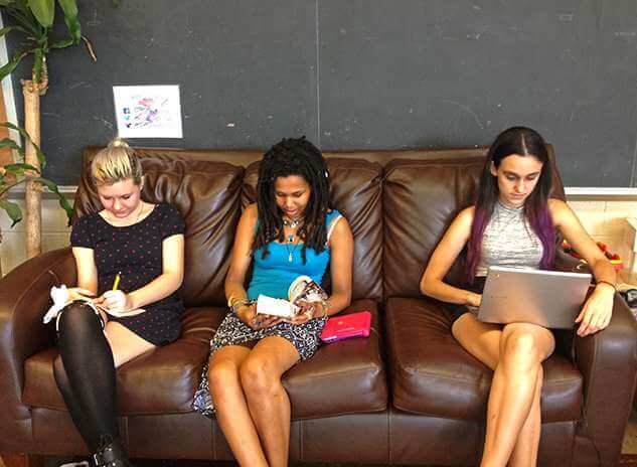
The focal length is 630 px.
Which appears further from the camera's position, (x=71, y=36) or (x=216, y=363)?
(x=71, y=36)

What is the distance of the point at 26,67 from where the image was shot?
2.57 metres

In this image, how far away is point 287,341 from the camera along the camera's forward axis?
72.6 inches

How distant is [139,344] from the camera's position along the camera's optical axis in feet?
6.25

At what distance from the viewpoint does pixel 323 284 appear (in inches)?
86.0

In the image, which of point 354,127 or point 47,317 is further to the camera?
point 354,127

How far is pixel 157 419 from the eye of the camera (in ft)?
6.11

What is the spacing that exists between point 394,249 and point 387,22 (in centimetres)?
89

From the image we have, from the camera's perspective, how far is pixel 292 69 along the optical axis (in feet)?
8.21

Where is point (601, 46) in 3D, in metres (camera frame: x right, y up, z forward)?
(1.08, 0.71, 2.40)

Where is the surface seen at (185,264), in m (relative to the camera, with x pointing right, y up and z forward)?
(-0.48, -0.11, 2.26)

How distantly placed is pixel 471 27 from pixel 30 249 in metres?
1.95

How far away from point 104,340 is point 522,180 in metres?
1.31

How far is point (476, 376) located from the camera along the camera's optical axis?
175cm

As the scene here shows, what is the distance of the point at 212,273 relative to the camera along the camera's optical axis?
2262 mm

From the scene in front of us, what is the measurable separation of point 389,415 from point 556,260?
0.78 metres

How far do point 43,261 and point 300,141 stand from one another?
923 mm

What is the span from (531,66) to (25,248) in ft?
7.53

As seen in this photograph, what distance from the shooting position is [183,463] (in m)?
2.09

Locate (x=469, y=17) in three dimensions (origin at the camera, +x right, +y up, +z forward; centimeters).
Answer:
(58, 83, 240)

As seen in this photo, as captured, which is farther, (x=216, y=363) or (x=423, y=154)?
(x=423, y=154)
